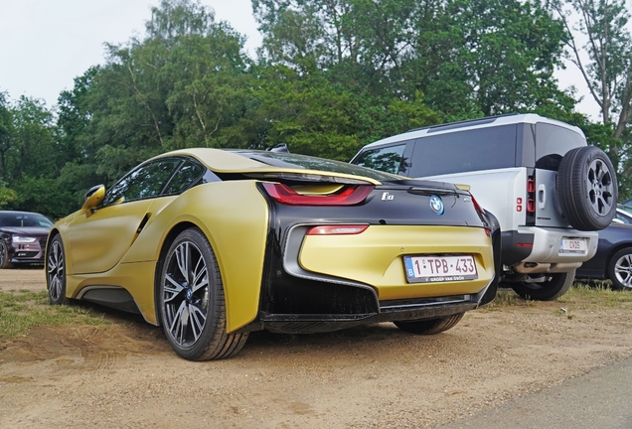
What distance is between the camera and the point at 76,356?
3.87m

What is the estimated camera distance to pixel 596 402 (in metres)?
3.04

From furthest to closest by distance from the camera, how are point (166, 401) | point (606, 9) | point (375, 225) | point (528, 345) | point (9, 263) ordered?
point (606, 9), point (9, 263), point (528, 345), point (375, 225), point (166, 401)

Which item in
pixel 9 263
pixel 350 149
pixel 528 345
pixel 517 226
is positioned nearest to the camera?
pixel 528 345

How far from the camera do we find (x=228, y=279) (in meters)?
3.48

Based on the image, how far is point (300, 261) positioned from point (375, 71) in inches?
1240

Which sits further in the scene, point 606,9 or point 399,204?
point 606,9

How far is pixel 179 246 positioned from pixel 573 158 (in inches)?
169

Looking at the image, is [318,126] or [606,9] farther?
[606,9]

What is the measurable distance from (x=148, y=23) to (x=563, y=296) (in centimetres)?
4387

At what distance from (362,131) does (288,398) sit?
25.8 metres

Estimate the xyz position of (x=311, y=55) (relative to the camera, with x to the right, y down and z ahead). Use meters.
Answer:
(-0.27, -9.48, 38.19)

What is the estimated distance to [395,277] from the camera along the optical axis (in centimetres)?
354

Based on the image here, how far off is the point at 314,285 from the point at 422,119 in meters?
24.2

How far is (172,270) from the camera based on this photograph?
159 inches

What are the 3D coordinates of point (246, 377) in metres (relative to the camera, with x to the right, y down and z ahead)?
(-0.37, 0.87, 3.41)

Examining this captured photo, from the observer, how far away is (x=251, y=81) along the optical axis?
31.4 meters

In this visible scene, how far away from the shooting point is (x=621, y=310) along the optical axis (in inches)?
258

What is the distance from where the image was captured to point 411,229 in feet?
12.1

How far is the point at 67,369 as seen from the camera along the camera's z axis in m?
3.52

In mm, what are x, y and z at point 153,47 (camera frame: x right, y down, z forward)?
(-10578, -10902, 41844)

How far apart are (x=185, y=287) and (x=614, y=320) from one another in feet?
13.1

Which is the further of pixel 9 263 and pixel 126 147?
pixel 126 147
